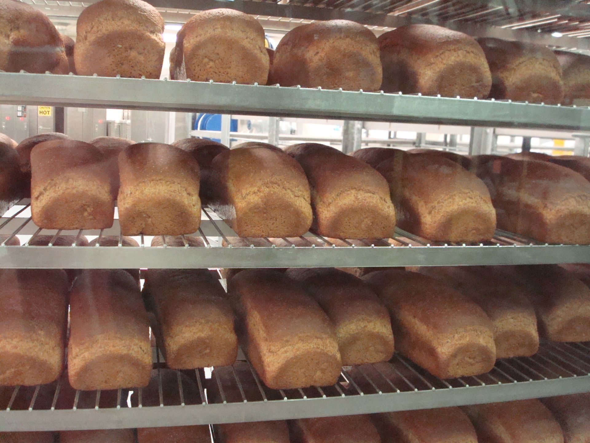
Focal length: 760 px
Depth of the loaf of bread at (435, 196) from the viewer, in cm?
85.2 cm

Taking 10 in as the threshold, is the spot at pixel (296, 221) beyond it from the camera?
Yes

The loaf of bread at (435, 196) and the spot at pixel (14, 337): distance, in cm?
47.0 cm

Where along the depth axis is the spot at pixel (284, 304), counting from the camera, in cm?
84.4 cm

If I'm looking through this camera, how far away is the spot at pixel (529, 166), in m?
0.938 m

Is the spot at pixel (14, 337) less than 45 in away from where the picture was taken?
Yes

